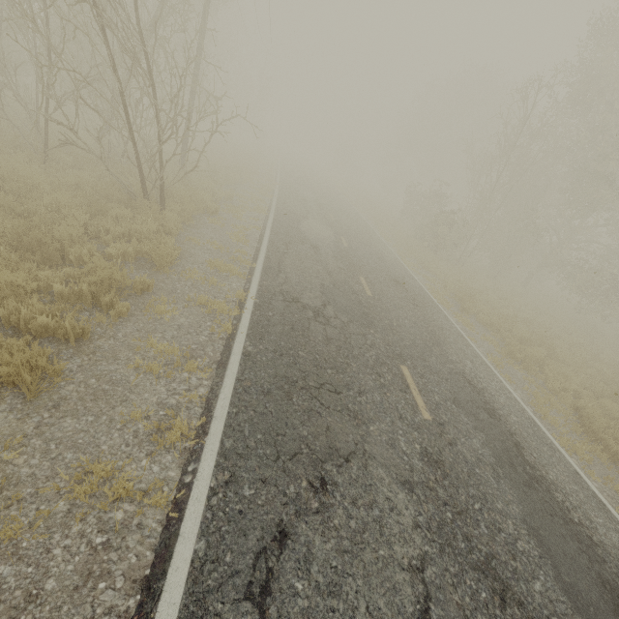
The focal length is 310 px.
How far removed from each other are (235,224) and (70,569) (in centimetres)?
1069

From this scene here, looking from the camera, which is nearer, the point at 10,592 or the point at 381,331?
the point at 10,592

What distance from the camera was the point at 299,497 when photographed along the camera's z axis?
11.9ft

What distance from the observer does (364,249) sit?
50.0 feet

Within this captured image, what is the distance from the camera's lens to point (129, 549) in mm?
2840

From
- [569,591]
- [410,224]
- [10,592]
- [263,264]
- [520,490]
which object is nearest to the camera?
[10,592]

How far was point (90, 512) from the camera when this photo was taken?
9.68 feet

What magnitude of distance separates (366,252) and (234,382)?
11270mm

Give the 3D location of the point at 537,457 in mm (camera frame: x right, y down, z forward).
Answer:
(4444, 2897, 6039)

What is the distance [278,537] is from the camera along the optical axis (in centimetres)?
321

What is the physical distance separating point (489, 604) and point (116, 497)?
4.12 meters

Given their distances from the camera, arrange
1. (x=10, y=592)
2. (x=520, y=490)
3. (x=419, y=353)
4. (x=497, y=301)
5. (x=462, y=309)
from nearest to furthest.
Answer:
(x=10, y=592) < (x=520, y=490) < (x=419, y=353) < (x=462, y=309) < (x=497, y=301)

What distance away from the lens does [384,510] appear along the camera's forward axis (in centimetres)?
384

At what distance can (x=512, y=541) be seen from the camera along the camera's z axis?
4.14m

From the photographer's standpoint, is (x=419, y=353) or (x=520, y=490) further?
(x=419, y=353)

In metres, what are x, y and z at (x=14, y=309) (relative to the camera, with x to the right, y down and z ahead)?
(-4.20, -0.01, 4.39)

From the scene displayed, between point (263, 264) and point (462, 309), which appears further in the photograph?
point (462, 309)

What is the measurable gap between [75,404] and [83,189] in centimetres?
780

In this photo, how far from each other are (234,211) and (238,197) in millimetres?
3008

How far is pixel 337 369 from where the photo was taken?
597 centimetres

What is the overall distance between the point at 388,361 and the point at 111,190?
935 centimetres

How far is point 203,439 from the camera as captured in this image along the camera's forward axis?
12.8ft
